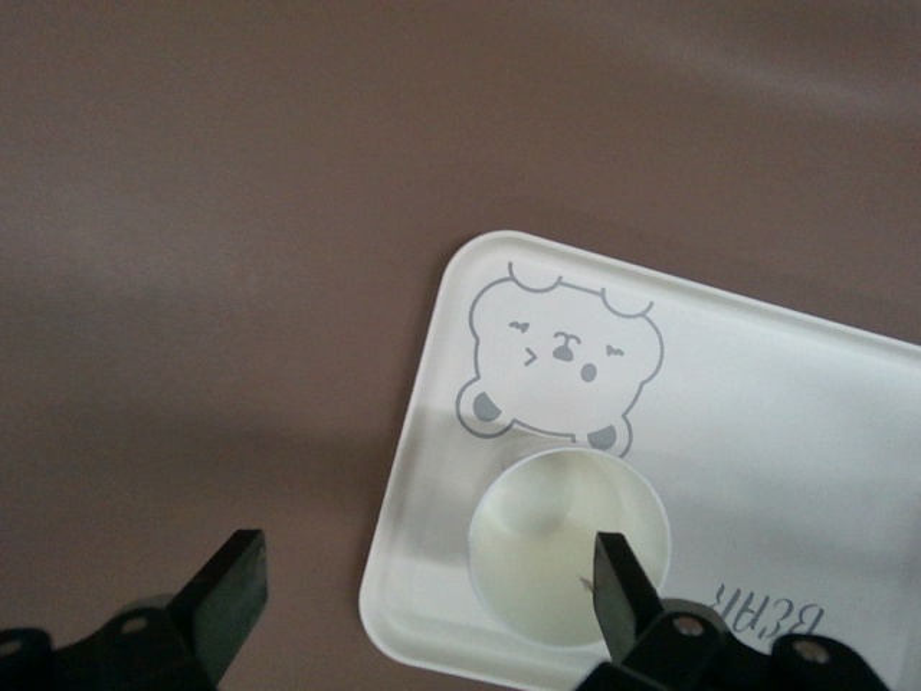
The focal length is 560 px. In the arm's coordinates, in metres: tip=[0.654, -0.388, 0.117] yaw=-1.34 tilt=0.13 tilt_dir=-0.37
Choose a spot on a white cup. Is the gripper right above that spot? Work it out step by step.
White cup: pixel (538, 517)
Going straight down, the gripper lands at: (428, 478)
Gap right in the picture ≈ 0.057 m
Gap up in the picture ≈ -0.022 m
Picture right, in the arm's axes = (cos(yaw), sin(yaw)) = (cos(-1.34), sin(-1.34)) = (0.229, -0.973)
Picture up, in the arm's axes = (-sin(yaw), cos(yaw)) = (0.973, 0.229)
Move = gap right × picture right + gap up × picture up = 0.057 × (0.229, -0.973) + (-0.022) × (0.973, 0.229) = (-0.008, -0.060) m
Goal = tip + move = (0.654, -0.388) + (-0.008, -0.060) = (0.646, -0.448) m
Distance to move = √((-0.008)² + (-0.060)²) = 0.061 m
Lined up (within 0.02 m)? 0.061 ≥ 0.02, so no
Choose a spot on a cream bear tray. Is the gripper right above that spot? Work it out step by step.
Cream bear tray: pixel (766, 418)
Going straight down, the gripper lands at: (428, 478)
Gap right in the picture ≈ 0.180 m
Gap up in the picture ≈ 0.027 m
Picture right, in the arm's axes = (cos(yaw), sin(yaw)) = (cos(-1.34), sin(-1.34)) = (0.229, -0.973)
Picture up, in the arm's axes = (-sin(yaw), cos(yaw)) = (0.973, 0.229)
Move = gap right × picture right + gap up × picture up = 0.180 × (0.229, -0.973) + 0.027 × (0.973, 0.229) = (0.067, -0.169) m
Goal = tip + move = (0.654, -0.388) + (0.067, -0.169) = (0.721, -0.557) m
Distance to move = √(0.067² + (-0.169)²) = 0.182 m
Lined up (within 0.02 m)? 0.182 ≥ 0.02, so no
